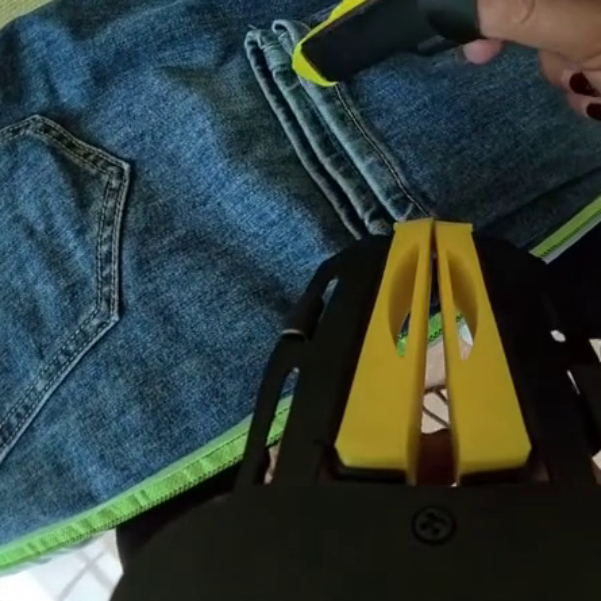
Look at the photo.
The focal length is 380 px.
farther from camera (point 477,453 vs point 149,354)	Point 149,354
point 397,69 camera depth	254 mm
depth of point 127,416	241 mm
